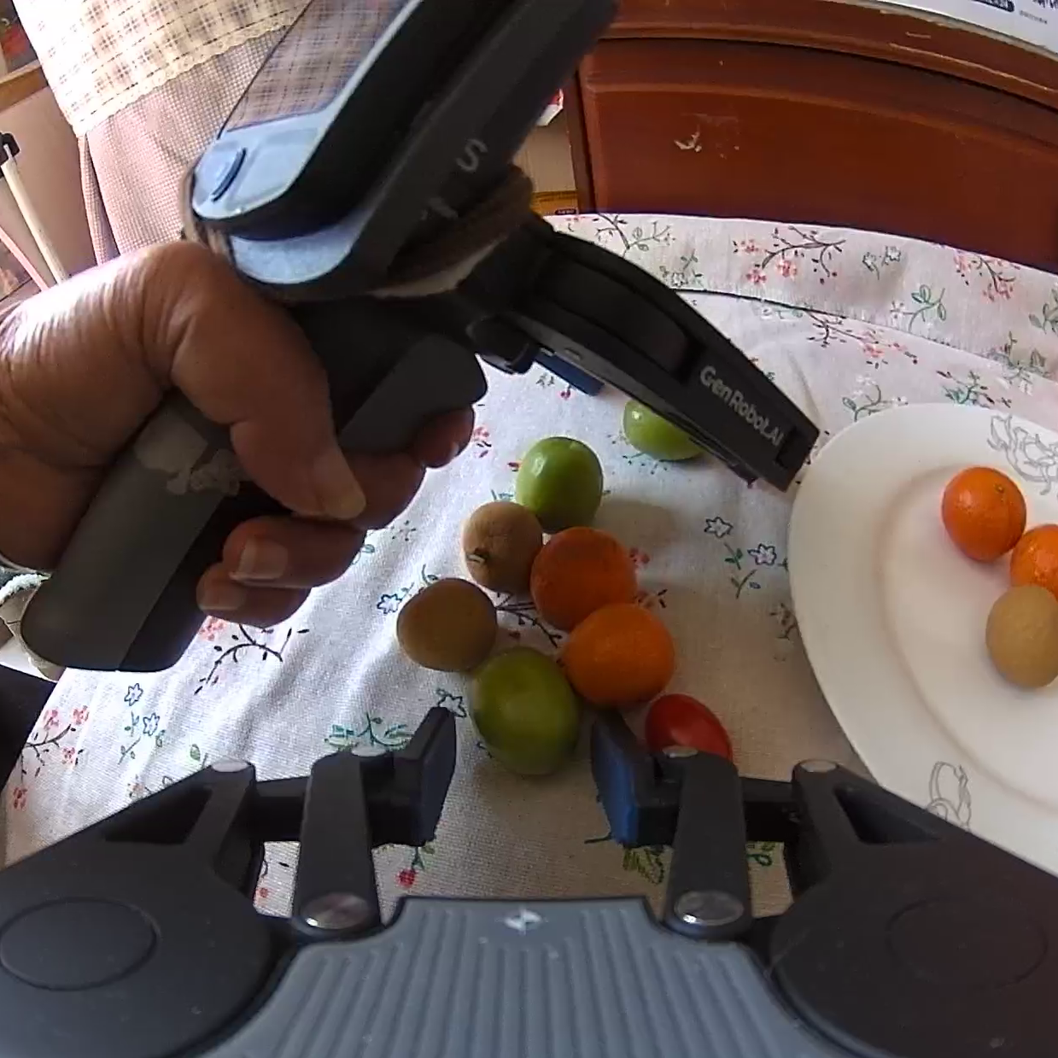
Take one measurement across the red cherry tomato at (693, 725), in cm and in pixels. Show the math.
Actual size ~ 2.1 cm
Edges: (645, 719), (725, 730)
Apparent size = sqrt((725 - 645)**2 + (730 - 719)**2) = 81 px
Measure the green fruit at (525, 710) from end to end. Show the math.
Actual size ~ 3.4 cm
Edges: (496, 655), (556, 768)
Apparent size = sqrt((556 - 496)**2 + (768 - 655)**2) = 128 px
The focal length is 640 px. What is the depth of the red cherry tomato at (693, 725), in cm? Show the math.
Distance from the camera = focal length * actual size / apparent size = 640 * 2.1 / 81 = 16.6 cm
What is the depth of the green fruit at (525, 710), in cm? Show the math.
Distance from the camera = focal length * actual size / apparent size = 640 * 3.4 / 128 = 17.0 cm
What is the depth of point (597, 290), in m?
0.114
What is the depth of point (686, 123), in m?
0.293
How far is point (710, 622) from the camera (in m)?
0.193
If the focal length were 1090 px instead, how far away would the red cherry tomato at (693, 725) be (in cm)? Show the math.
Distance from the camera = focal length * actual size / apparent size = 1090 * 2.1 / 81 = 28.3 cm
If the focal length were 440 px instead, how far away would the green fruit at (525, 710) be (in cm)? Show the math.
Distance from the camera = focal length * actual size / apparent size = 440 * 3.4 / 128 = 11.7 cm
